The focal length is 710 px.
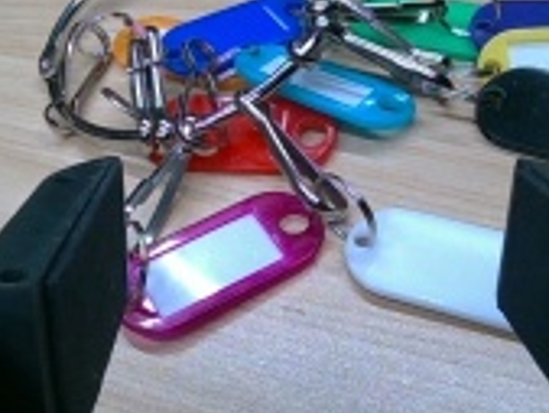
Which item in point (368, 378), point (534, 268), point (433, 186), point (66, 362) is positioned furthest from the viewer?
point (433, 186)

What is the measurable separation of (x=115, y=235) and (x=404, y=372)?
0.06 meters

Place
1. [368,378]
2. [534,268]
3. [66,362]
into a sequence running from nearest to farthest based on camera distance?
[66,362] → [534,268] → [368,378]

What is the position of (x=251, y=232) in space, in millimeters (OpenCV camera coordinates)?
(-5, 5, 152)

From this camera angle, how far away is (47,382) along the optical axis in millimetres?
70

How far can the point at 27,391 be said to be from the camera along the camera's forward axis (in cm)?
7.0

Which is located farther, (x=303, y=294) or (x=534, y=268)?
(x=303, y=294)

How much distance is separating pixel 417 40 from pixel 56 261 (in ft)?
0.45

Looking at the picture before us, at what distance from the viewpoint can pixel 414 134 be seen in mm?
171

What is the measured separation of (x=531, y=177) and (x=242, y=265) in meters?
0.07

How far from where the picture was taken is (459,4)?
191mm

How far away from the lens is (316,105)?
16.9 centimetres

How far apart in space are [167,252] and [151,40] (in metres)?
0.06

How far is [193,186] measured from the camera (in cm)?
16.7

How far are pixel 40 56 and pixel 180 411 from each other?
114mm

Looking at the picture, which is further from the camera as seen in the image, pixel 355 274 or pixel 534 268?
pixel 355 274

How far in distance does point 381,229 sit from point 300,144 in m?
0.03

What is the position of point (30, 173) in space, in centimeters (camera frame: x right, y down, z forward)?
(-6.2, -0.8, 17.7)

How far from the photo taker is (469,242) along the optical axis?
144mm

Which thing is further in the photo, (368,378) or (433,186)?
(433,186)

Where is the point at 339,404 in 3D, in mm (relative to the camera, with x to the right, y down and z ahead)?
(12, 36, 130)

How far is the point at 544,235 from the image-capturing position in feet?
0.30

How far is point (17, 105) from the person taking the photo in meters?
0.20
